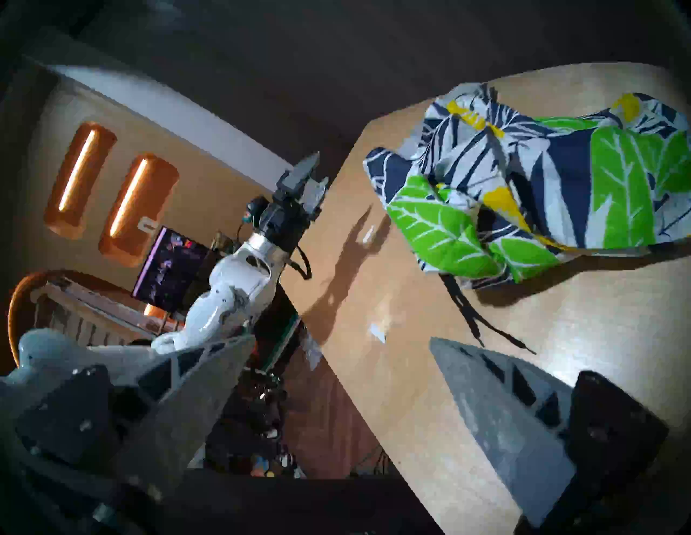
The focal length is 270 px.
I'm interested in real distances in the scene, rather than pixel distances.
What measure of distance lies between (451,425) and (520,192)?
0.803ft

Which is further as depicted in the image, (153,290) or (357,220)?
(153,290)

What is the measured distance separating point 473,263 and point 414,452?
0.710 feet

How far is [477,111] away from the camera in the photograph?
29.9cm

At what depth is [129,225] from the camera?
1900 mm

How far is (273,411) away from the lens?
75.60 inches

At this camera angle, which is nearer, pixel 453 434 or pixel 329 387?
pixel 453 434

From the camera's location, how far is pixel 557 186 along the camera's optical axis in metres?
0.209

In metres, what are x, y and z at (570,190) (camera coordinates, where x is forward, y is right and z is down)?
(0.198, 0.199, -0.066)

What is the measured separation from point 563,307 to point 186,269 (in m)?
2.064

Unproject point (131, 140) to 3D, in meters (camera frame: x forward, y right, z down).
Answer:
(1.642, -1.532, -0.912)

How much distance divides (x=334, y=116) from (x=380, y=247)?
6.077 feet

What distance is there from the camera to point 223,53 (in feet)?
5.785

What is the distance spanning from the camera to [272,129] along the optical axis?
7.002ft

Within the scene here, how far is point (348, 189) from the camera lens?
71.9 cm

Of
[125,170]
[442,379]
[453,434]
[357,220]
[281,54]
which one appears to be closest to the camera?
[453,434]

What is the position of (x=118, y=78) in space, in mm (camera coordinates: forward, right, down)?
(1089, -1212, -1019)

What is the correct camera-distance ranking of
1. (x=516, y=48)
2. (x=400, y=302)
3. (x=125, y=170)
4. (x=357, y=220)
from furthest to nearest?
(x=125, y=170)
(x=516, y=48)
(x=357, y=220)
(x=400, y=302)

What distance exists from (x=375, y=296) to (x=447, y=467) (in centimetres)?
25.8

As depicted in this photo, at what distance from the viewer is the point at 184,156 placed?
1826mm

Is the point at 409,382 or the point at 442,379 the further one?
the point at 409,382

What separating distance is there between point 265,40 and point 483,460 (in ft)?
6.851

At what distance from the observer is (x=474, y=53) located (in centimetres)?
86.2
